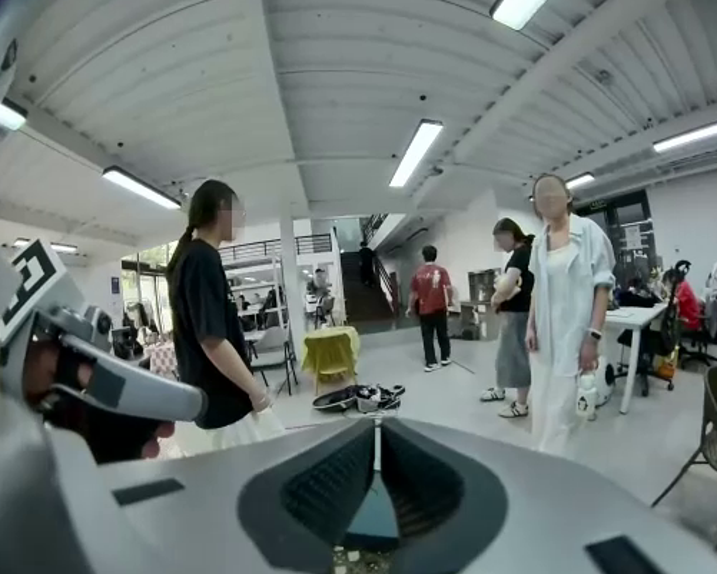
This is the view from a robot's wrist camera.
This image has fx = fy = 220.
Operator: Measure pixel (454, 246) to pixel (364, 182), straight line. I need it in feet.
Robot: 8.6 ft
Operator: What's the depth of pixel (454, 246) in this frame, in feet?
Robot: 15.5 ft
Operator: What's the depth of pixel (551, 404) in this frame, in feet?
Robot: 2.3 ft
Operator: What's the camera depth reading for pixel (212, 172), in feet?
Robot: 7.7 ft
